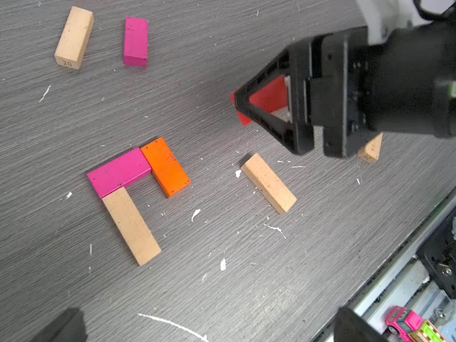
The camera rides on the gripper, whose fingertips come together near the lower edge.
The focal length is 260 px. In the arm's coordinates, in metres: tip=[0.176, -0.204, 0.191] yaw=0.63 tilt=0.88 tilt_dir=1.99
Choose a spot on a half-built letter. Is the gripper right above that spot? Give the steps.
Half-built letter: pixel (119, 173)
Spot straight below the gripper: (156, 303)
Error right in the image ~ -0.049 m
Error up in the image ~ 0.118 m
Image right, in the arm's axes = (cos(yaw), sin(yaw)) = (cos(0.63), sin(0.63)) = (0.808, 0.589)
Image up, in the arm's axes = (-sin(yaw), cos(yaw)) = (-0.589, 0.808)
Move = error right * image right + error up * image up = -0.049 * (0.808, 0.589) + 0.118 * (-0.589, 0.808) = (-0.109, 0.066) m
Goal = tip + move = (0.176, -0.204) + (-0.109, 0.066) = (0.067, -0.138) m
Length of the move = sqrt((-0.109)**2 + 0.066**2) = 0.127 m
Lined up (within 0.02 m)? 0.127 >= 0.02, so no
